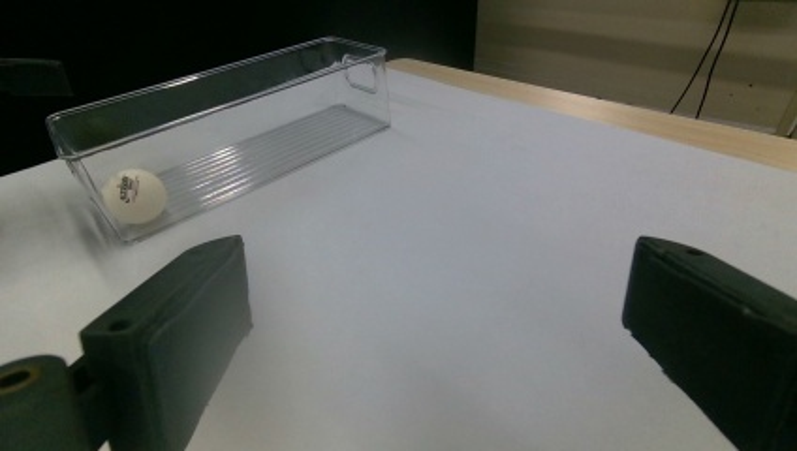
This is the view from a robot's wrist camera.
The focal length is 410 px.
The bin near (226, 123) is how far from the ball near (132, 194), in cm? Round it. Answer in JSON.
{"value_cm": 8}

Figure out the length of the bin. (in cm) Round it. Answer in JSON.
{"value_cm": 24}

